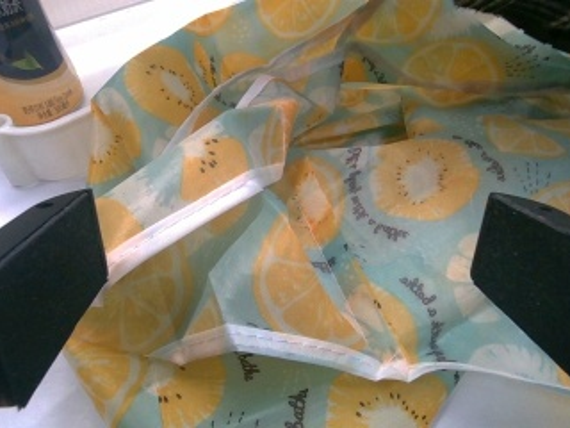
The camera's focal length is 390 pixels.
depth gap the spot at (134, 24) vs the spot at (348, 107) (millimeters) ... 129
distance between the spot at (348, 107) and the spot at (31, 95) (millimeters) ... 189
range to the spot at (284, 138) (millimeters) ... 162
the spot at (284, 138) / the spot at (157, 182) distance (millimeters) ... 59
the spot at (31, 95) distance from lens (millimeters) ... 222
